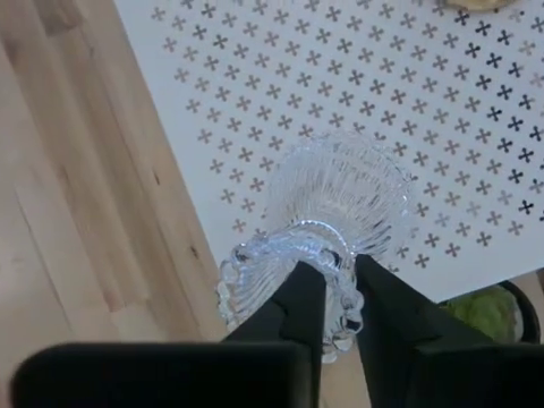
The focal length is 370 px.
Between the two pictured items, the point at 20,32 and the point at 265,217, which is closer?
the point at 265,217

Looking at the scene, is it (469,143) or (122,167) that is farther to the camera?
(122,167)

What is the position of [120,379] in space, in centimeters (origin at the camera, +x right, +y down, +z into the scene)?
(-1.5, 1.7, 3.7)

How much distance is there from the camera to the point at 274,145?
0.604 feet

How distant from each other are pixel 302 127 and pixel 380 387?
0.431 feet

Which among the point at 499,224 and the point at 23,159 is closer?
the point at 499,224

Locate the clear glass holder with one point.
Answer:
(330, 215)

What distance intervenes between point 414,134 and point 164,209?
250 mm

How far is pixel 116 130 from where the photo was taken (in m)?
0.357

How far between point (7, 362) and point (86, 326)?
9.0cm

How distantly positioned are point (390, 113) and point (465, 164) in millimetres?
44

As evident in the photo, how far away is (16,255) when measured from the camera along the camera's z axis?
0.379 m

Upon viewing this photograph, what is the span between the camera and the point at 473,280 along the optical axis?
0.577 ft

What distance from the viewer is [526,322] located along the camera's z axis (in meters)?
0.266

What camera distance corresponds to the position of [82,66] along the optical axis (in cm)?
35.7

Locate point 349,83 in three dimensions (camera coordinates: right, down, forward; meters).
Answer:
(0.038, -0.058, 0.177)

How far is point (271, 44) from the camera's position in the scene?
0.181 metres

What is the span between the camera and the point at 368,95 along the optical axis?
176 millimetres
